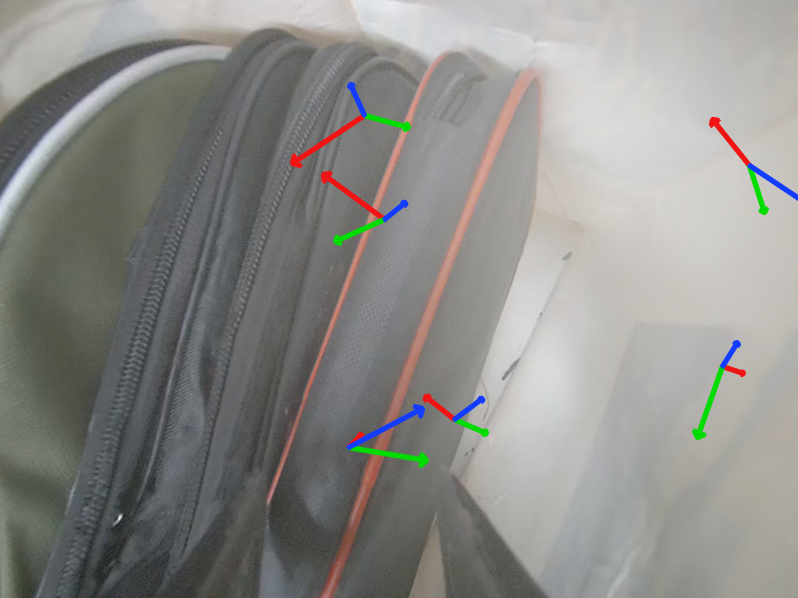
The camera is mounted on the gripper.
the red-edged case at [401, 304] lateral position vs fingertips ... 1.4 centimetres right.
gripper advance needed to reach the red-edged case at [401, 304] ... 2.6 centimetres.
